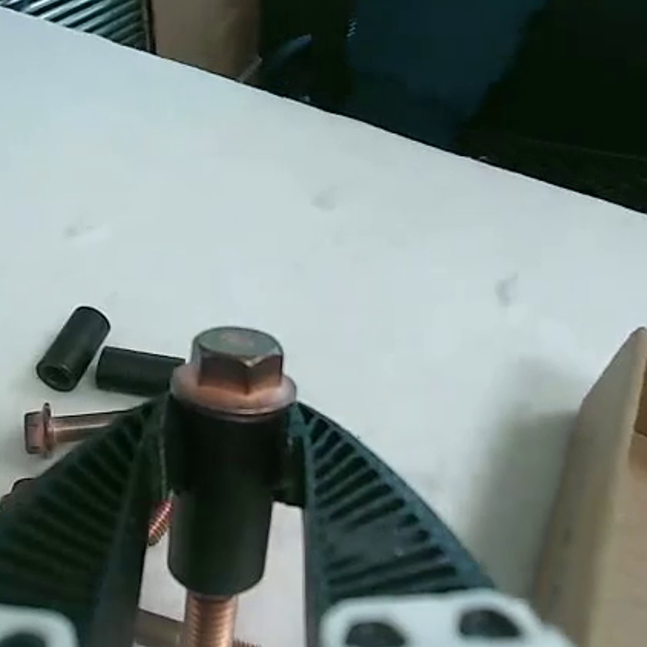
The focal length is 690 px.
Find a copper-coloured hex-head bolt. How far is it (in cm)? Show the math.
Position in the image: (232, 376)
Opposite edges: (174, 372), (282, 372)
Size in the image = 282 - 174 = 108 px
Physical size ≈ 2.0 cm
Distance = focal length * physical size / size in the image = 690 * 2.0 / 108 = 12.8 cm
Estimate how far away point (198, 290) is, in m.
0.339
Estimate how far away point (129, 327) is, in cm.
31.7
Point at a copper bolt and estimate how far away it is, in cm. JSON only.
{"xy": [45, 430], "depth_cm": 25.5}
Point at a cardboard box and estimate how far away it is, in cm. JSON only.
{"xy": [630, 572], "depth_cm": 25.0}
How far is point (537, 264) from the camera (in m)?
0.379
